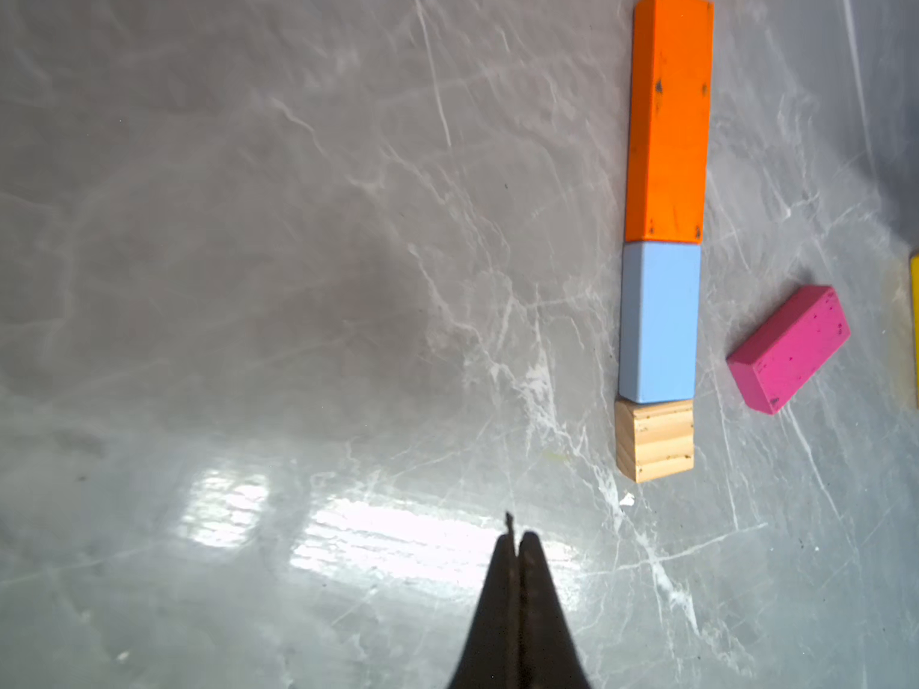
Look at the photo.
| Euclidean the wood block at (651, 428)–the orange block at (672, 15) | 6 inches |
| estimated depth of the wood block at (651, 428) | 7 inches |
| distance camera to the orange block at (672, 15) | 6 inches |
